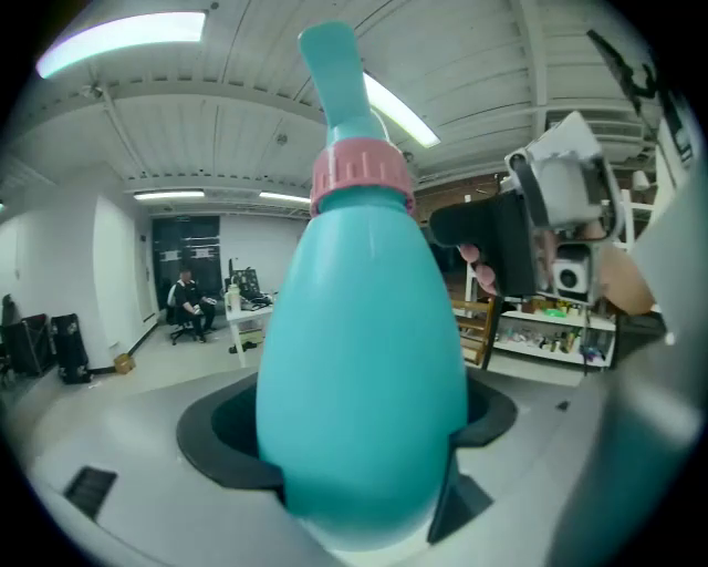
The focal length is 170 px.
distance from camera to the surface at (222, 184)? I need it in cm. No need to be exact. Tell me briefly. The distance from the camera to the surface at (222, 184) is 268 cm.
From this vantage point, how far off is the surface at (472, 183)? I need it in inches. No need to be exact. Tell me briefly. The surface at (472, 183) has a depth from the camera of 96 in.
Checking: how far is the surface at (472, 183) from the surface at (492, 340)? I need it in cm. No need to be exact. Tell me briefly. The distance from the surface at (472, 183) to the surface at (492, 340) is 291 cm.
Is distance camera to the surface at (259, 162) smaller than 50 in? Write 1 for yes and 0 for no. 0
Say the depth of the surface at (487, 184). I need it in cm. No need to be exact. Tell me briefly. Along the camera's viewing axis, the surface at (487, 184) is 226 cm out.
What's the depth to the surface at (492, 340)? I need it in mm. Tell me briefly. The depth of the surface at (492, 340) is 1060 mm.
